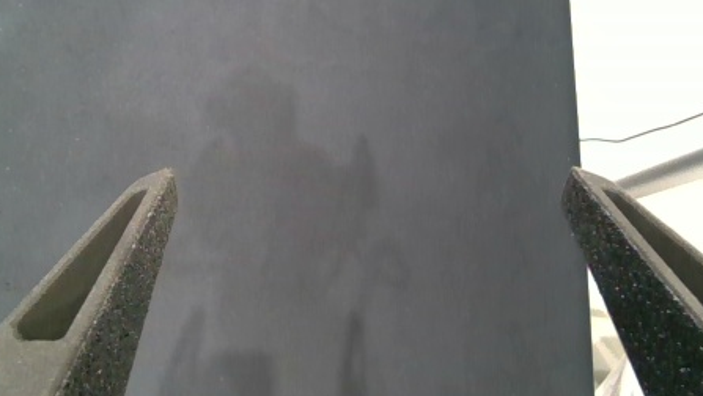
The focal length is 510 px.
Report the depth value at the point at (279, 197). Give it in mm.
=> 349
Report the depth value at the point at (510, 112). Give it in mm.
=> 415
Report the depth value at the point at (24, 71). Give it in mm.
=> 323
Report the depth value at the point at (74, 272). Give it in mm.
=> 87
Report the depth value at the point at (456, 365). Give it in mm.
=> 354
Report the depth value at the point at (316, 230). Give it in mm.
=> 350
